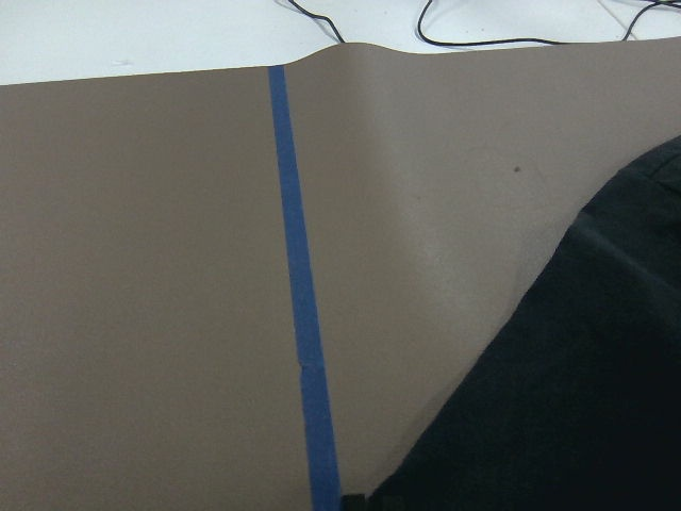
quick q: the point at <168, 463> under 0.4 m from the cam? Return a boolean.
True
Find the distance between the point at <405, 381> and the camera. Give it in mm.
Around 191 mm.
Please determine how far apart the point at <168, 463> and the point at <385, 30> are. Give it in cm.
Straight line: 52.2 cm.
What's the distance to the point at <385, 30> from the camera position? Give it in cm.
The depth is 56.1 cm.
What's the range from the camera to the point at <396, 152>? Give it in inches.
10.7 in, roughly.
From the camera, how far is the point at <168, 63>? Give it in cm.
Roughly 51.0 cm.
